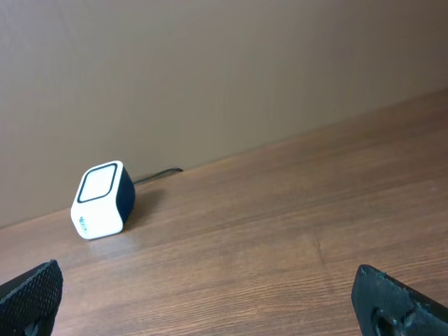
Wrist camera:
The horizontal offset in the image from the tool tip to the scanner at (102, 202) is 0.174 metres to the left.
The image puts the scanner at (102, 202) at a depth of 0.493 metres.
